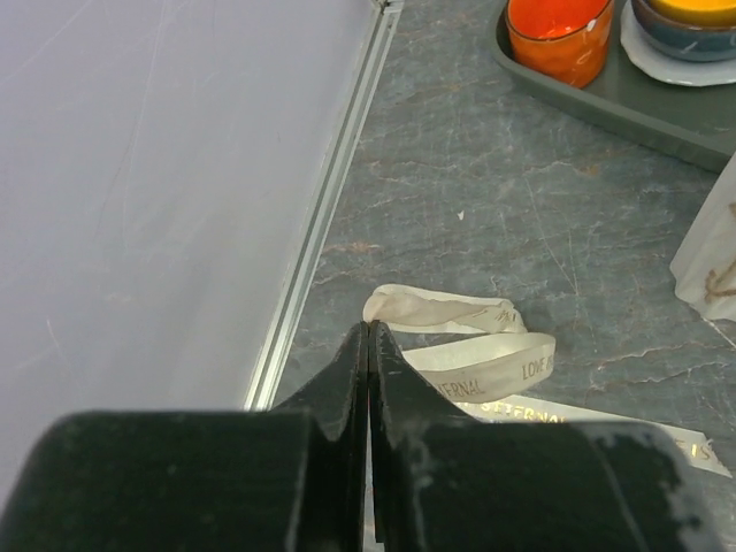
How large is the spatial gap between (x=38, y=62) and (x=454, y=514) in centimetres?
39.0

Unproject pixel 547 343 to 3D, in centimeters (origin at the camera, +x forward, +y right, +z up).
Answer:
(37.8, 14.6, -5.5)

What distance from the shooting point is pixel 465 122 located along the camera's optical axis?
1.612 ft

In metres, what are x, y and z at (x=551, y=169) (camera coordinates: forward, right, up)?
(0.438, 0.173, 0.105)

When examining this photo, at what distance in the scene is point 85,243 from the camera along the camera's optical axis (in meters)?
0.349

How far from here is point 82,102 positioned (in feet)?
1.075

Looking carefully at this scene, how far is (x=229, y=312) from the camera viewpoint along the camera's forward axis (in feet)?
1.624

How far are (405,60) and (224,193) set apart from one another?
0.912 feet

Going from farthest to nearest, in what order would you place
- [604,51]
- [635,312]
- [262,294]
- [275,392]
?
[262,294], [275,392], [604,51], [635,312]

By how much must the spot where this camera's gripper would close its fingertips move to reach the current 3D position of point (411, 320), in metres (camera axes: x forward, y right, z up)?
(0.295, 0.038, -0.023)

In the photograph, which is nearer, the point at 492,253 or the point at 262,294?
the point at 492,253

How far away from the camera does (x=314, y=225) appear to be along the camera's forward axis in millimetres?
536

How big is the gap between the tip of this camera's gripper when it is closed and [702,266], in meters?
0.262

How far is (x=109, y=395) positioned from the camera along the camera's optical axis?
39.1 cm

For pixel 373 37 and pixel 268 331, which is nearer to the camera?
pixel 268 331

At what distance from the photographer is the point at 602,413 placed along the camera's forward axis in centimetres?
36.3

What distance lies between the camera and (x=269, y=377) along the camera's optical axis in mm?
501

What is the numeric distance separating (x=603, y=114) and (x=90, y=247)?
443mm

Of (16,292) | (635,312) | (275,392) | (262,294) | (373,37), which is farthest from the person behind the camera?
(373,37)

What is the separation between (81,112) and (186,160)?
97 mm

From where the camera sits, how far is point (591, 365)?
37.7 cm

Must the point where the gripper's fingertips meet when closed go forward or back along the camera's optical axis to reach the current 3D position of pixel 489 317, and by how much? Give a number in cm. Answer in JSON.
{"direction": "forward", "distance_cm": 26.2}

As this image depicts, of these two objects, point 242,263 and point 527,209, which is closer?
point 527,209

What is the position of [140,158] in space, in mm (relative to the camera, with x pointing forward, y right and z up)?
(375, -196, 100)

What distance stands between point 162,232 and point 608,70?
0.453m

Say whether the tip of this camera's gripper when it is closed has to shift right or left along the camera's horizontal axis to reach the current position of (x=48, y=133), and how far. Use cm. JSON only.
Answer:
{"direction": "left", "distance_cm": 22.7}

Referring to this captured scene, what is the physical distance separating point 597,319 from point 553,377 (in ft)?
0.206
